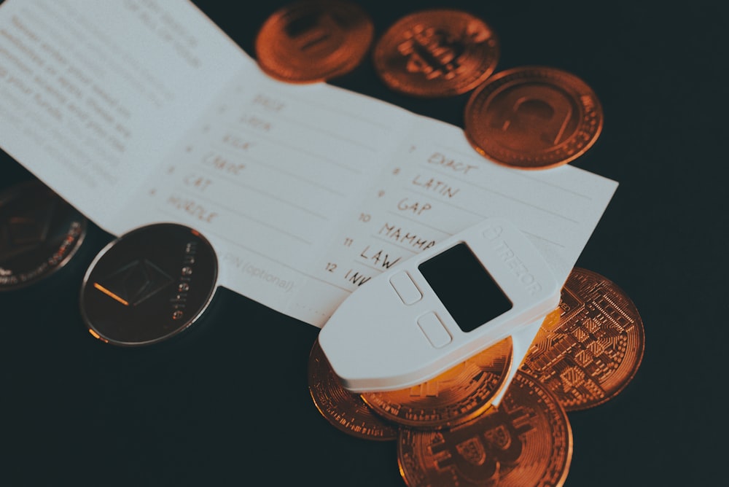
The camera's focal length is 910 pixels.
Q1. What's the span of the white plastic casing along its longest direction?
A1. about 5.6 cm

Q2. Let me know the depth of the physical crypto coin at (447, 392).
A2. about 21.4 cm

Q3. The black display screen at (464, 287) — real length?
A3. about 2.0 cm

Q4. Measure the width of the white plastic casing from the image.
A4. about 2.7 cm

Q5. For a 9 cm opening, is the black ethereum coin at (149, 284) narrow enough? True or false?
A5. true

